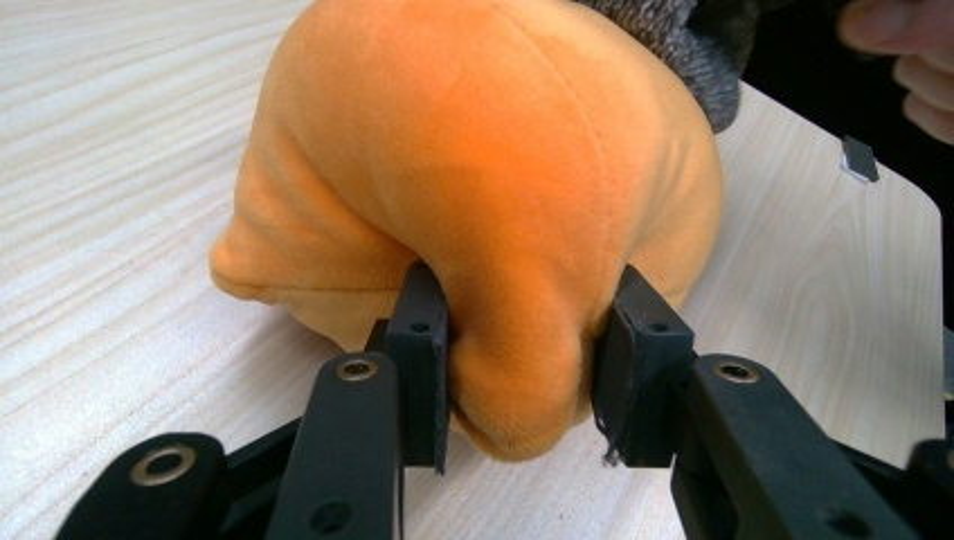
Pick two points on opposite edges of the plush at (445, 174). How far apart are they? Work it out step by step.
True size ≈ 7.6 cm
Edges: (269, 65), (617, 280)
Size in pixels = √((617 - 269)² + (280 - 65)²) = 409 px
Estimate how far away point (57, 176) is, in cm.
16.8
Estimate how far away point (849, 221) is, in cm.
29.2
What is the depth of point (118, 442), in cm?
12.7
